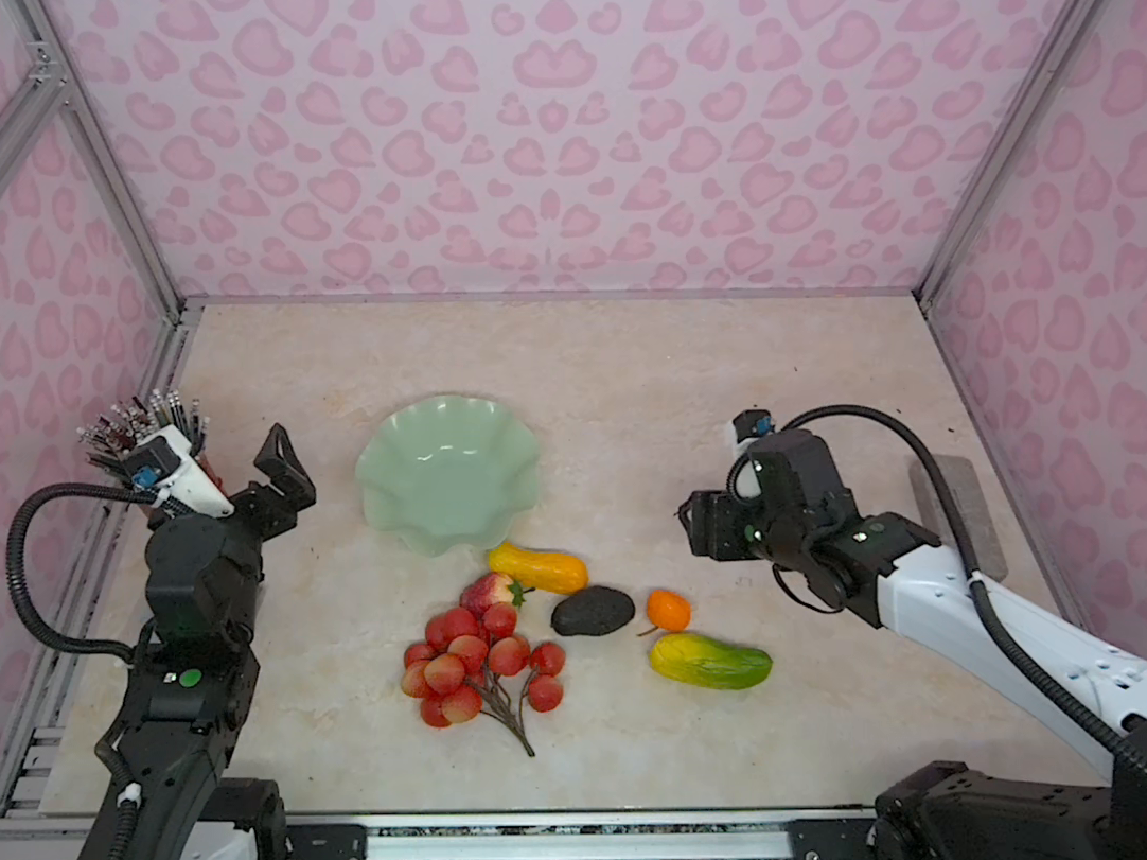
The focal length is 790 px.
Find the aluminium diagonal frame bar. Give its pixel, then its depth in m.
(33, 100), 0.893 m
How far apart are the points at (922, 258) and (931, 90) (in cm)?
29.5
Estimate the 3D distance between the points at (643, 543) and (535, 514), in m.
0.136
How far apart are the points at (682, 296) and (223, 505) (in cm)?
81.2
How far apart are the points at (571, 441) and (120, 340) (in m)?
0.664
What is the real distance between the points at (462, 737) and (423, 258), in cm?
67.9
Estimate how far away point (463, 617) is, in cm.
84.8
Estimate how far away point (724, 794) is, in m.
0.795
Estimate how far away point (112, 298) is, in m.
1.122
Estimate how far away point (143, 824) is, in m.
0.492
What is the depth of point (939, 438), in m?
1.070
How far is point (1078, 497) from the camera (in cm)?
97.0
